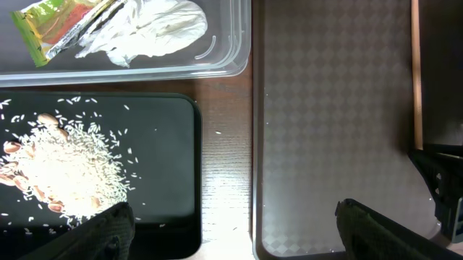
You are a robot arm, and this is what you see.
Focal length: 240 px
Is the target, the black tray at (161, 120), left or right of where the fingers are? Reply in plain English. My answer: left.
How far away along the pointing direction is the black tray at (161, 120) from the gripper fingertips? (in centimeters) Reply in plain English. 16.8 centimeters from the fingertips.
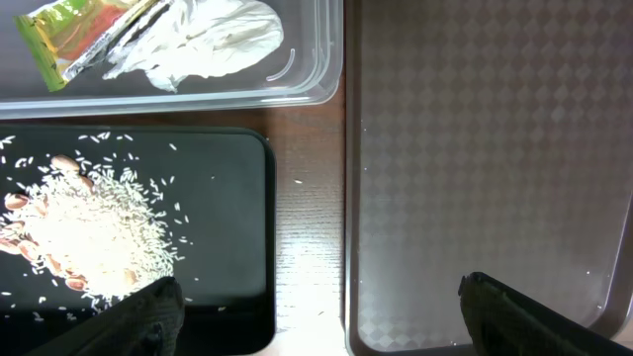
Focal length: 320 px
Is the target, the snack wrapper at (71, 29), left or right of where the fingers are? Reply in plain English. My answer: left.
How far away along the pointing direction is the black tray at (221, 164) from the gripper fingertips? (in centimeters) Reply in plain English. 16.8 centimeters from the fingertips.
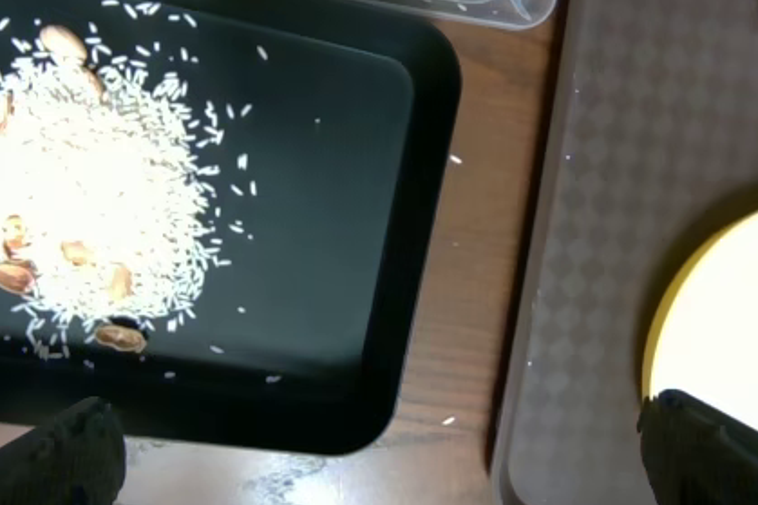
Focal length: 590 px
Is the target, the black tray at (350, 91), left or right of where the fingers are? Reply in plain English. My answer: left.
How far away along the pointing direction is the black tray at (350, 91) from the gripper fingertips? (in centimeters) Reply in plain English. 20.0 centimeters from the fingertips.
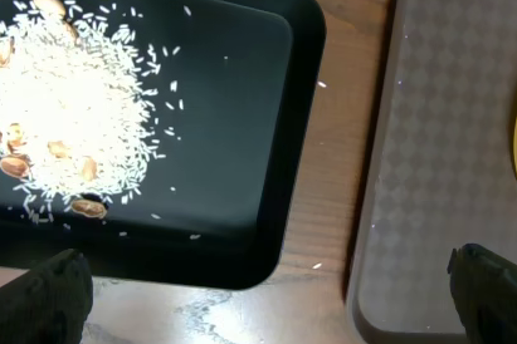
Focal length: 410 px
Is the target, the black tray at (248, 37), left or right of where the fingers are? Reply in plain English. My answer: left.
How far away along the pointing direction is the black tray at (248, 37) from the gripper fingertips? (in centimeters) Reply in plain English. 20.1 centimeters from the fingertips.
